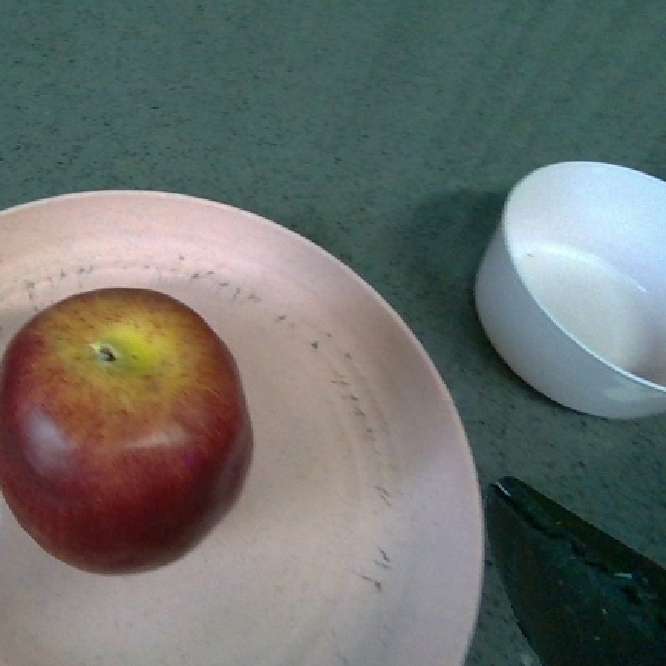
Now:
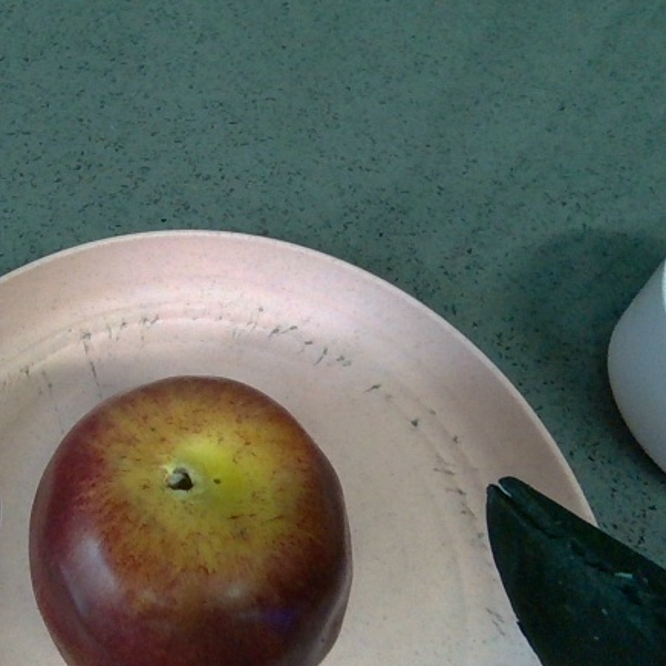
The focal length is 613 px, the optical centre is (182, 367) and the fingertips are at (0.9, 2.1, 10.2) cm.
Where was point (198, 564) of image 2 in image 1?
[119, 408]
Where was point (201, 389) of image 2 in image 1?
[121, 293]
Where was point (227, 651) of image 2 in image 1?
[145, 477]
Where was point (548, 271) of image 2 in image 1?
[428, 224]
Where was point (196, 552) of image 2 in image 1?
[118, 400]
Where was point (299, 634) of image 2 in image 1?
[204, 465]
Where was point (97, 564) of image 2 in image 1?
[39, 415]
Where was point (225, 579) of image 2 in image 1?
[141, 419]
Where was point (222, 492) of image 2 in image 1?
[138, 362]
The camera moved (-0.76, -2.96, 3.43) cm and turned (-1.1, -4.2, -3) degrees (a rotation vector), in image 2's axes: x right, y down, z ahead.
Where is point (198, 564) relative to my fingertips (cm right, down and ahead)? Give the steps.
Match in image 1: (119, 408)
Lens distortion: small
Corrected for the turn = (119, 408) rotated by (1.1, 4.2, 3) degrees = (162, 394)
Disparity in y = 394 − 564 = -170 px
Pixels from centre = 394 − 367 = 27 px
Depth = (focal length × move down − pixels from centre × move ahead) ÷ disparity = (613 × (-2.96) − 27 × 3.43) ÷ (-170) = (-1814.48 − 92.61) ÷ (-170) = -1907.09 ÷ (-170) = 11.2 cm
Right of the camera = (x − centre x) × depth ÷ focal length = (198 − 182) × 11.2 ÷ 613 = 0.3 cm
Down from the camera = (y − centre y) × depth ÷ focal length = (564 − 367) × 11.2 ÷ 613 = 3.6 cm
From the fingertips = (right, down, depth) − fingertips = (0.3, 3.6, 11.2) − (0.9, 2.1, 10.2) = (-0.6, 1.5, 1.0) cm
Would the fingertips close on that exact spot? no
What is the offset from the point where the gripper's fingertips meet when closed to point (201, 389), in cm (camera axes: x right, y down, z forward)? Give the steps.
Match in image 1: (121, 293)
Lens distortion: small
Corrected for the turn = (121, 293) rotated by (1.1, 4.2, 3) degrees = (170, 279)
Disparity in y = 279 − 389 = -110 px
Pixels from centre = 279 − 367 = -88 px
Depth = (focal length × move down − pixels from centre × move ahead) ÷ disparity = (613 × (-2.96) − (-88) × 3.43) ÷ (-110) = (-1814.48 − (-301.84)) ÷ (-110) = -1512.64 ÷ (-110) = 13.8 cm
Right of the camera = (x − centre x) × depth ÷ focal length = (201 − 182) × 13.8 ÷ 613 = 0.4 cm
Down from the camera = (y − centre y) × depth ÷ focal length = (389 − 367) × 13.8 ÷ 613 = 0.5 cm
From the fingertips = (right, down, depth) − fingertips = (0.4, 0.5, 13.8) − (0.9, 2.1, 10.2) = (-0.5, -1.6, 3.6) cm
Would the fingertips close on that exact spot? no
